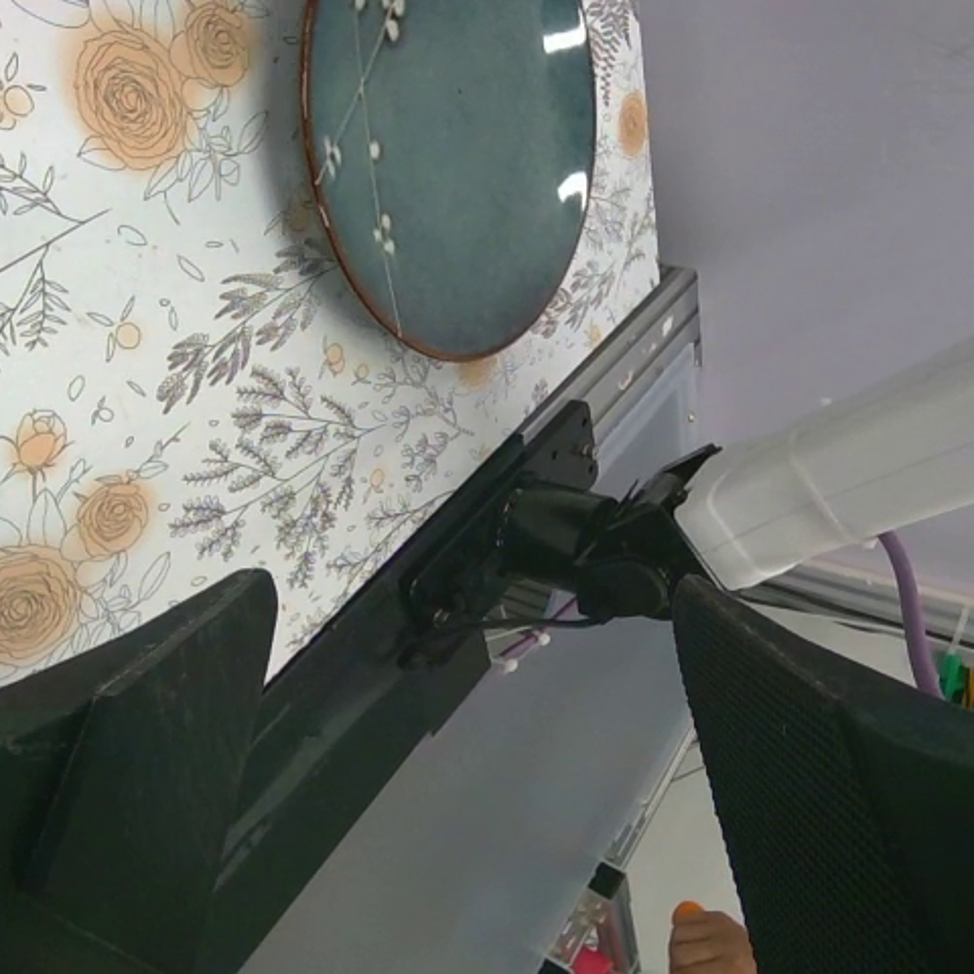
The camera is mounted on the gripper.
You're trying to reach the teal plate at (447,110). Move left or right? left
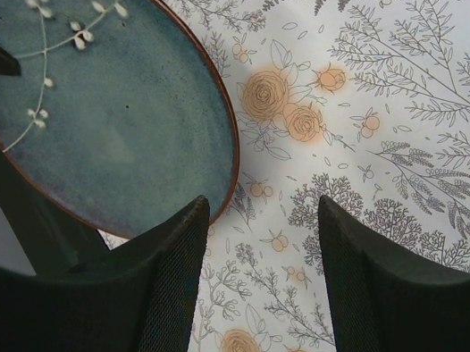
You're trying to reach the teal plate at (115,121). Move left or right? left
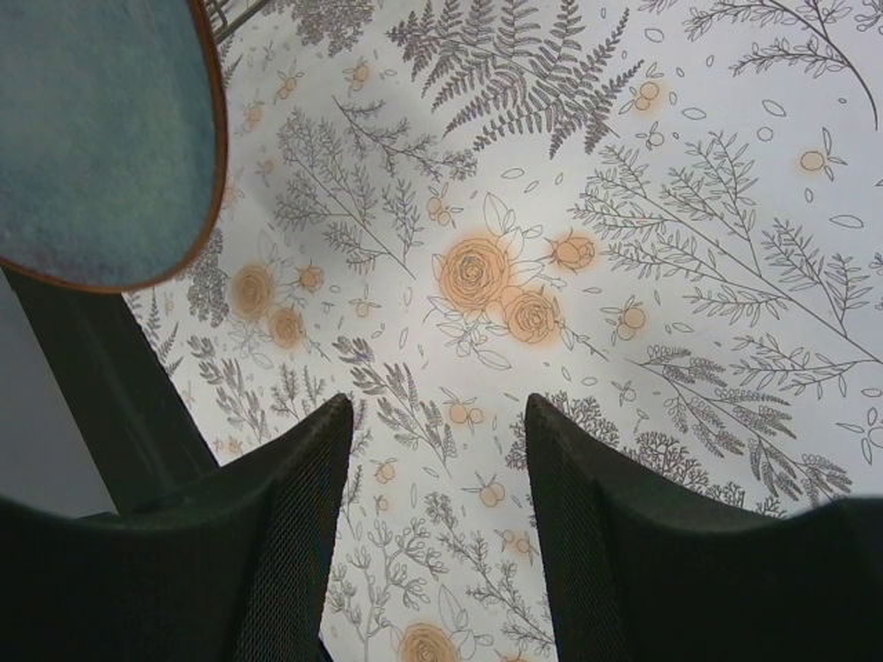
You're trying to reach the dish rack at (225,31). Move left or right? left
